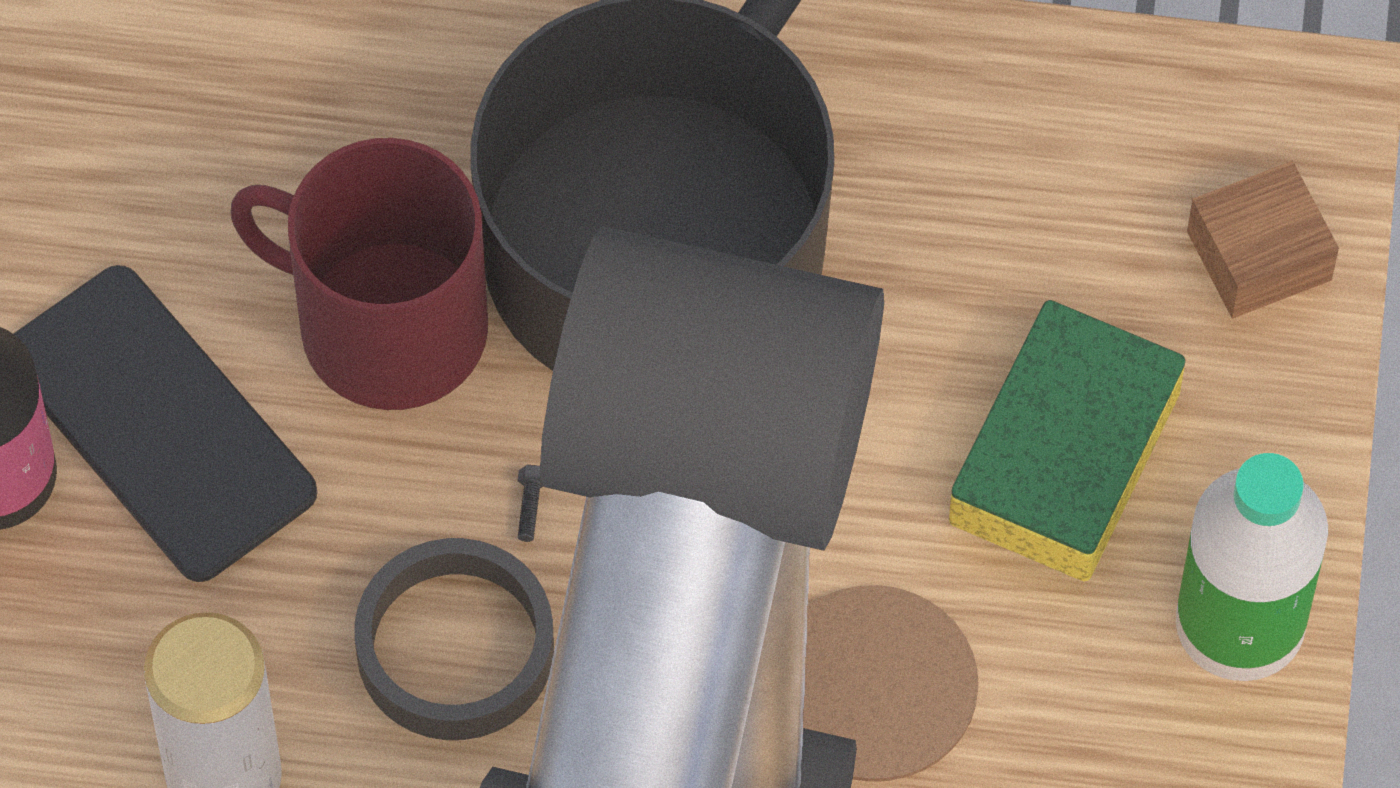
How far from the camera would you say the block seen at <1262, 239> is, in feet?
9.3
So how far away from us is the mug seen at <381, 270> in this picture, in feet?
9.4
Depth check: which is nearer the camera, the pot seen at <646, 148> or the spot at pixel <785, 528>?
spot at pixel <785, 528>
